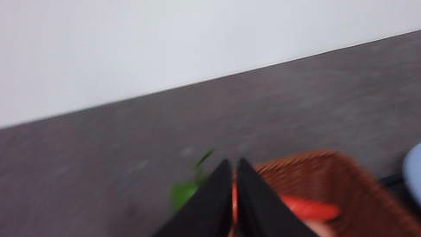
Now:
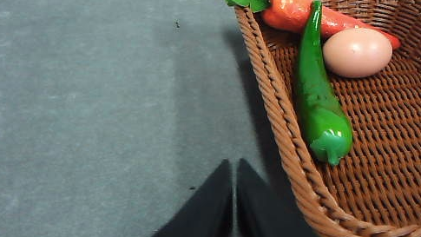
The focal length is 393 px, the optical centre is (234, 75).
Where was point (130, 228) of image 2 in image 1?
out of view
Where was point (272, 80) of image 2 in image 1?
out of view
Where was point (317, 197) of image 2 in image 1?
out of view
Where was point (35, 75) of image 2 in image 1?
out of view
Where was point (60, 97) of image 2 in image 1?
out of view
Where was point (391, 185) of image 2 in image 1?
out of view
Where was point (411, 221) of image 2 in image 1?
out of view
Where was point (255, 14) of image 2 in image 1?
hidden
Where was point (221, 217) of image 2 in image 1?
on the gripper
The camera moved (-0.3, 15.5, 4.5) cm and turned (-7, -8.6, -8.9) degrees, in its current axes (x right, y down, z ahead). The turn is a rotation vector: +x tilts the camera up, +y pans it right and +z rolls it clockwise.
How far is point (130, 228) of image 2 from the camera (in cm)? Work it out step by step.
In image 1: out of view, so can't triangulate
Estimated depth ≈ 24.5 cm
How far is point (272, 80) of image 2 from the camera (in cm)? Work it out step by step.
In image 1: out of view, so can't triangulate
Estimated depth ≈ 26.3 cm
